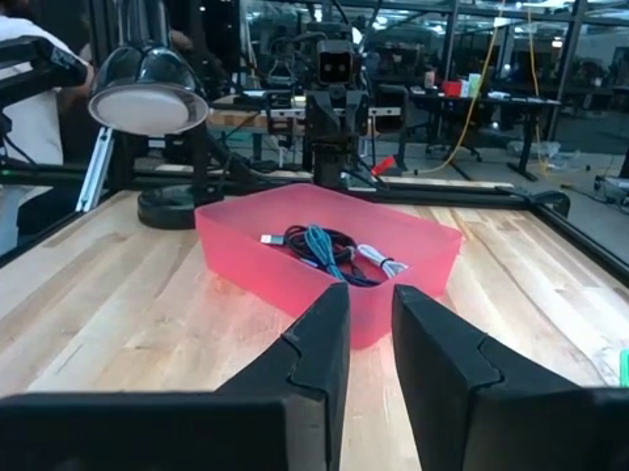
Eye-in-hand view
<question>Please estimate how far pixel (461, 339) lies from pixel (153, 131). Answer in cm. Format: JSON</question>
<answer>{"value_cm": 50.4}</answer>
<question>Quick one: depth of pixel (615, 249), in cm? Format: JSON</question>
<answer>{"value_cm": 261.4}</answer>
<question>At what distance from the camera does pixel (153, 131) appear, in cm? Format: JSON</question>
<answer>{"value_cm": 50.8}</answer>
